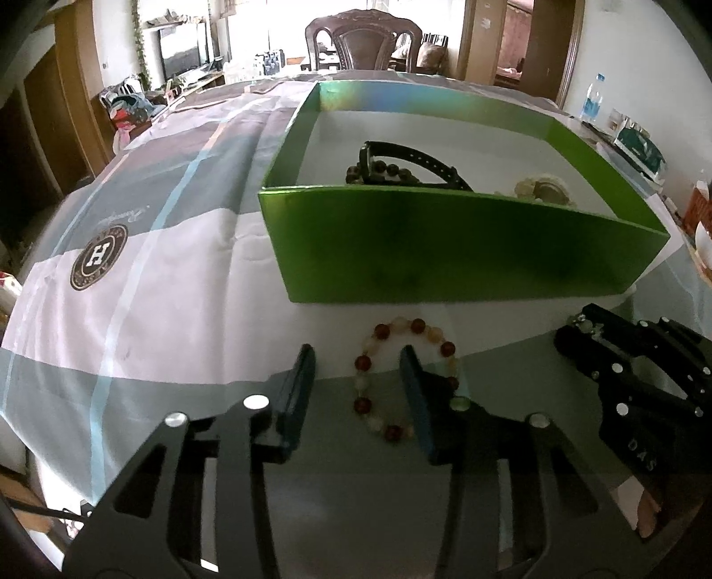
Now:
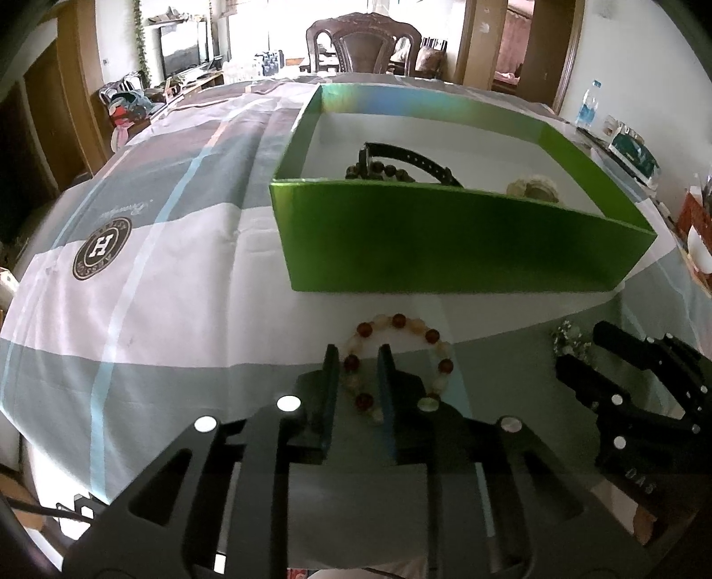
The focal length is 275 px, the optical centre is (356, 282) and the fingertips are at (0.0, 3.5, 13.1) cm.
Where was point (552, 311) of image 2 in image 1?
[563, 317]
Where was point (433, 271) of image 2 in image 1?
[438, 279]
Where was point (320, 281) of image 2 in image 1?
[318, 292]
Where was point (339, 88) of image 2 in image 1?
[338, 85]
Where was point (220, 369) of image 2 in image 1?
[218, 384]
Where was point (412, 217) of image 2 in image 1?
[416, 224]
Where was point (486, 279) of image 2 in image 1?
[494, 286]
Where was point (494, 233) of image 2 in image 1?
[505, 239]
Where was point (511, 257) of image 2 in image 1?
[521, 263]
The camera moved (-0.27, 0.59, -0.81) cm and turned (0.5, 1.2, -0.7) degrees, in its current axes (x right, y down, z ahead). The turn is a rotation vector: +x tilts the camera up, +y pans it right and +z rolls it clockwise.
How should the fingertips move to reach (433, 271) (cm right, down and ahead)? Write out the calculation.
In image 1: (438, 279)
Lens distortion: small
With the camera's turn undone = (438, 279) rotated by (-0.5, -1.2, 0.7) degrees = (432, 282)
Disparity in y = 282 − 271 = 11 px
Pixels from centre = 282 − 282 = 0 px
Depth = (focal length × move down − pixels from centre × move ahead) ÷ disparity = (275 × 0.59 − 0 × (-0.81)) ÷ 11 = (162.25 − 0) ÷ 11 = 162.25 ÷ 11 = 14.8 cm
Right of the camera = (x − centre x) × depth ÷ focal length = (433 − 356) × 14.8 ÷ 275 = 4.1 cm
Down from the camera = (y − centre y) × depth ÷ focal length = (271 − 282) × 14.8 ÷ 275 = -0.6 cm
Offset = (right, down, depth) − fingertips = (4.1, -0.6, 14.8) − (0.0, 3.5, 13.1) = (4.1, -4.1, 1.7) cm
Between the fingers? no
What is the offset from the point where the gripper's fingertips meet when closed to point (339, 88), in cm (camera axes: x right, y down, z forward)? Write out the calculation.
In image 1: (338, 85)
Lens distortion: too large to triangulate
Depth by eye ≈ 22.4 cm
Right of the camera ≈ -1.8 cm
Down from the camera ≈ -19.4 cm
Offset = (right, down, depth) − fingertips = (-1.8, -19.4, 22.4) − (0.0, 3.5, 13.1) = (-1.8, -22.9, 9.3) cm
Between the fingers? no
